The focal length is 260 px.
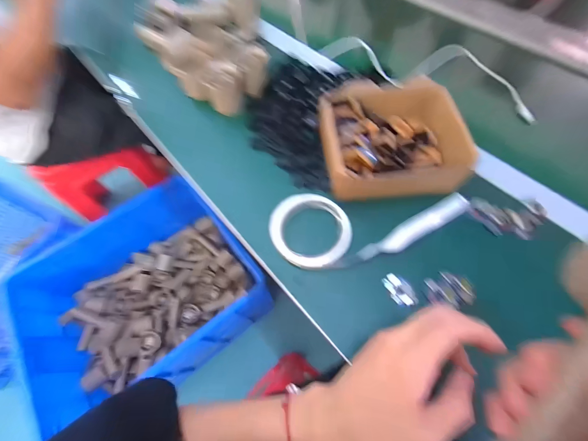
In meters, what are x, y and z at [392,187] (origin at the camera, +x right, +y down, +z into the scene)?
(0.136, -0.045, 0.352)

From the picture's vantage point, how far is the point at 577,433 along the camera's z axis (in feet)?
0.44

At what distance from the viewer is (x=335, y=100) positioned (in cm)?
35.8

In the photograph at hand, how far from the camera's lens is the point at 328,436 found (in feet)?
0.65

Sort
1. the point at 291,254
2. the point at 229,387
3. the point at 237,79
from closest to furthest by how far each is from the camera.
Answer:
the point at 291,254 < the point at 237,79 < the point at 229,387

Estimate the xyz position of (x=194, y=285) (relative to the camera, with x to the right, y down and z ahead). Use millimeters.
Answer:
(-371, 243, 951)

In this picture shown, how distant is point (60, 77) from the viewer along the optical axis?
56.6cm

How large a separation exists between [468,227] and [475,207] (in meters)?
0.03

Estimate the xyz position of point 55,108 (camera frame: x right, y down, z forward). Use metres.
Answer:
(-0.560, -0.263, 0.602)

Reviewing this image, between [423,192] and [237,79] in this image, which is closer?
[423,192]

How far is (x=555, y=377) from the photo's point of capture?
0.15m

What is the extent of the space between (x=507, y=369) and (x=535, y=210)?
0.24 metres

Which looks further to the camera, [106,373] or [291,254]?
[106,373]

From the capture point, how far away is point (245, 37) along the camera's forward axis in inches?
18.96

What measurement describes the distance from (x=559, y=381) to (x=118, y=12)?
1.02 meters

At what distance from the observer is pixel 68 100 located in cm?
60.6

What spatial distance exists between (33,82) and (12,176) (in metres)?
0.71

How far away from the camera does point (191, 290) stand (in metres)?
0.95

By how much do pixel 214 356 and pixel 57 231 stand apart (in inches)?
26.35

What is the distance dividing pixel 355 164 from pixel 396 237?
0.11 meters

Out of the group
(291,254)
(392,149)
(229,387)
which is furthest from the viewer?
(229,387)

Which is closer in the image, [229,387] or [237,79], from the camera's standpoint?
[237,79]

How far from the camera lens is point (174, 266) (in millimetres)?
948
